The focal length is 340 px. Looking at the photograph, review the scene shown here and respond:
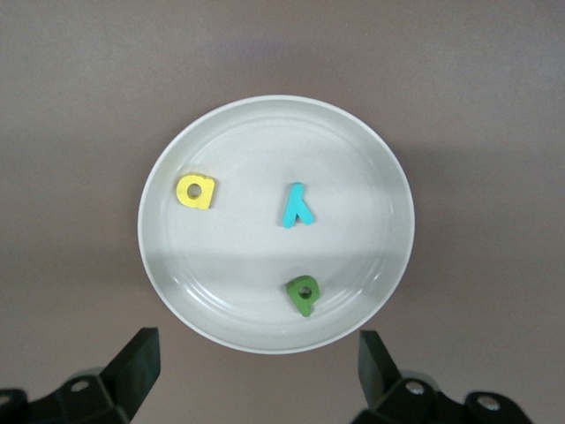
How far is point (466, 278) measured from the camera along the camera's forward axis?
0.293 meters

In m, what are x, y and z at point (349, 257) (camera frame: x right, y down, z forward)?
(0.052, 0.036, 0.276)

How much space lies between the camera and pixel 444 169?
26.4cm

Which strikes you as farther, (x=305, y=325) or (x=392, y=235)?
(x=305, y=325)

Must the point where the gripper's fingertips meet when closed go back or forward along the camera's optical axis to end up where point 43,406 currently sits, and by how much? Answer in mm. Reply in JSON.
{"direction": "back", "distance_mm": 61}

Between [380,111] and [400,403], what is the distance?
0.202m

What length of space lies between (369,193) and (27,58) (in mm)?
255

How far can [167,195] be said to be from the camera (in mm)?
243

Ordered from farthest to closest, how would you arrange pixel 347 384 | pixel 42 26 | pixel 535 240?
pixel 347 384
pixel 535 240
pixel 42 26

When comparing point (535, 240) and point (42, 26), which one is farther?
point (535, 240)

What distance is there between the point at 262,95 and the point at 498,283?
255 millimetres

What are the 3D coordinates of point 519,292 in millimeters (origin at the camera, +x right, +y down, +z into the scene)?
(208, 70, 300)

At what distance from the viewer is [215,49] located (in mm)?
231

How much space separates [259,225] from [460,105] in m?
0.174

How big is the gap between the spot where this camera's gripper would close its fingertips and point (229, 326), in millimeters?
125

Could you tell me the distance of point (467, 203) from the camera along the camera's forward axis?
0.896ft

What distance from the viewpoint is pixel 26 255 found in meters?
0.269

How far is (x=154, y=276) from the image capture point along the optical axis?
0.252 meters

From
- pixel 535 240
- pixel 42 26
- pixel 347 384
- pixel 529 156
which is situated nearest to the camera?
pixel 42 26

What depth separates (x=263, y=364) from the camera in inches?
12.22

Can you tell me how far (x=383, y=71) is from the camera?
241mm

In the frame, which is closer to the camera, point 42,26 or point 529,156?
point 42,26

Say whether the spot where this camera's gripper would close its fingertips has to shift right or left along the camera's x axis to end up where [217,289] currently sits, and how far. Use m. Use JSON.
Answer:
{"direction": "left", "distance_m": 0.044}

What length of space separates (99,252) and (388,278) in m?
0.231

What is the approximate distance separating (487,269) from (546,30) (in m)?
0.185

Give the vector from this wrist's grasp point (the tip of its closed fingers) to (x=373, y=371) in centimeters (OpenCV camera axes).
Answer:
(4.3, -0.3, -4.1)

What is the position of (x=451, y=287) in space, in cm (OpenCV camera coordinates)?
(14.5, 6.4, 29.5)
